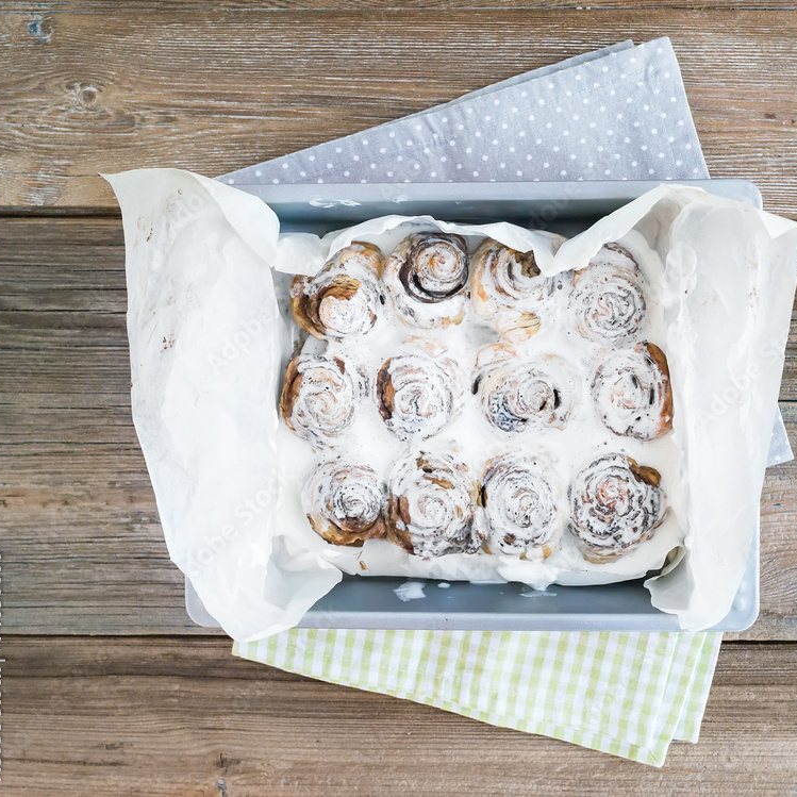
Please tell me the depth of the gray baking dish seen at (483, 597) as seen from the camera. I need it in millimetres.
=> 493 mm from the camera.
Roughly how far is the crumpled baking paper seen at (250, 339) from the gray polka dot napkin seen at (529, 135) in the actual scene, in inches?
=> roughly 7.4 in
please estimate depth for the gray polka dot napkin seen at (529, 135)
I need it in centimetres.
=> The camera is 53.1 cm from the gray polka dot napkin seen at (529, 135).
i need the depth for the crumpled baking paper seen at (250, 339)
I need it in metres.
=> That's 0.482 m.
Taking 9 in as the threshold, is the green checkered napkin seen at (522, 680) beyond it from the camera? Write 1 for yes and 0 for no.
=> 1
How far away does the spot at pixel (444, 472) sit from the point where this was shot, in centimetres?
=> Close to 48.9 cm.
